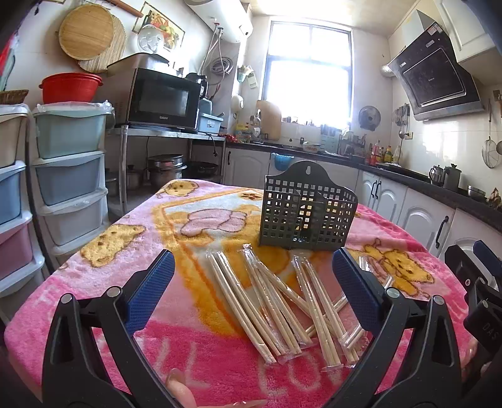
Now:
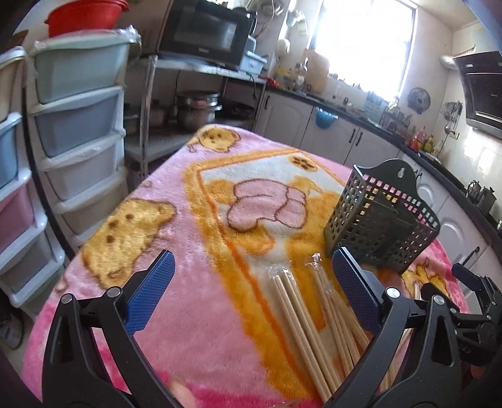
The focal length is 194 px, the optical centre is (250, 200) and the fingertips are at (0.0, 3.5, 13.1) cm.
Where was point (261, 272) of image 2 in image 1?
[201, 256]
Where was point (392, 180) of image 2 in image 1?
[303, 178]
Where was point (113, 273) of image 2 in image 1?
[101, 259]
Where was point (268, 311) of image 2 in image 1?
[203, 275]
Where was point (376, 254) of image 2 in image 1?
[303, 237]
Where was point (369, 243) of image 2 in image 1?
[290, 228]
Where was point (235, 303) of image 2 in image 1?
[179, 270]
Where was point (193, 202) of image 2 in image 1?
[158, 224]
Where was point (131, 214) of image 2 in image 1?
[115, 231]
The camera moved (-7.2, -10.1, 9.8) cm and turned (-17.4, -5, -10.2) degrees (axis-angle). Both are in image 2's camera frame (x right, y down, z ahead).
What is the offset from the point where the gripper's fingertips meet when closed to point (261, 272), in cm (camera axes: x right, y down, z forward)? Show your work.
Match in image 1: (201, 256)
Lens distortion: small
With the camera's turn undone = (201, 256) rotated by (17.4, 5, 10.2) degrees = (216, 188)
Shift in y = 188 - 272 = -84 px
Pixels from centre = 188 - 200 = -12 px
Depth = (focal length * move down - pixels from centre * move ahead) / shift = (194 * (-10.1) - (-12) * 9.8) / (-84) = (-1959.4 - (-117.6)) / (-84) = -1841.8 / (-84) = 21.9 cm
Right of the camera: about 1.3 cm
Down from the camera: about 8.6 cm
From the fingertips = (right, down, depth) - fingertips = (1.3, 8.6, 21.9) - (0.0, 3.5, 13.1) = (1.3, 5.1, 8.8) cm
Between the fingers? no
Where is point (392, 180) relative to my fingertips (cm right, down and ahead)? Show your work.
Match in image 1: (303, 178)
Lens distortion: too large to triangulate
Estimated depth: about 24.7 cm
Right of the camera: about 22.5 cm
Down from the camera: about -3.1 cm
From the fingertips = (right, down, depth) - fingertips = (22.5, -3.1, 24.7) - (0.0, 3.5, 13.1) = (22.5, -6.6, 11.6) cm
Between the fingers? no
